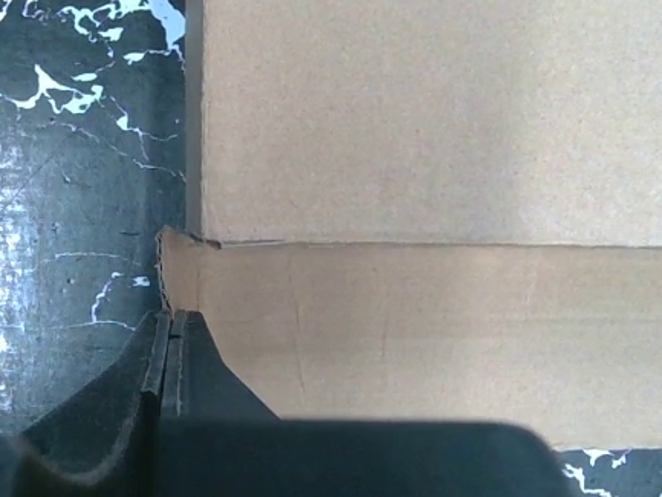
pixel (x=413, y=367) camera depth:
7.5 inches
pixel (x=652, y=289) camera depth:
7.9 inches
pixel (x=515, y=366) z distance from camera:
7.8 inches
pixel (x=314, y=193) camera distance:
4.9 inches
